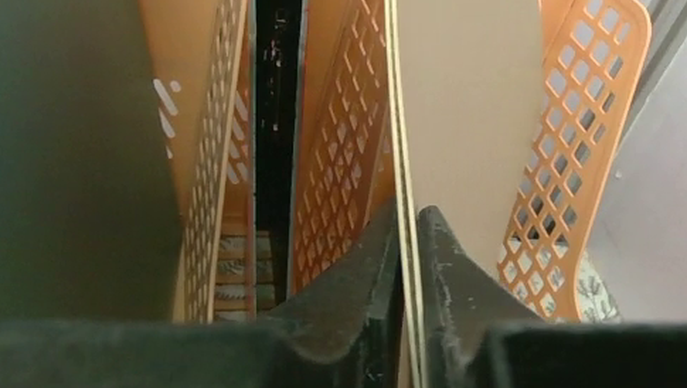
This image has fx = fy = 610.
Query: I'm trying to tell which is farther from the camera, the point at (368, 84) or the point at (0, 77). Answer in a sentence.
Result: The point at (368, 84) is further.
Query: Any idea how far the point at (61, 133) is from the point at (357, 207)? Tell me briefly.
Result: 7.0 inches
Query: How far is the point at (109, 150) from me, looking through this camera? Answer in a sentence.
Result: I'd say 11.1 inches.
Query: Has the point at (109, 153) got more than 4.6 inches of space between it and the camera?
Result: Yes.
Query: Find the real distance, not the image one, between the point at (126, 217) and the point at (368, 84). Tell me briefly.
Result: Straight line: 5.7 inches.
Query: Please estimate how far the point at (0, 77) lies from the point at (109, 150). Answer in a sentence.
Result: I'd say 4.4 inches.
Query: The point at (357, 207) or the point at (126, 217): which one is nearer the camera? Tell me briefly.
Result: The point at (126, 217), I think.
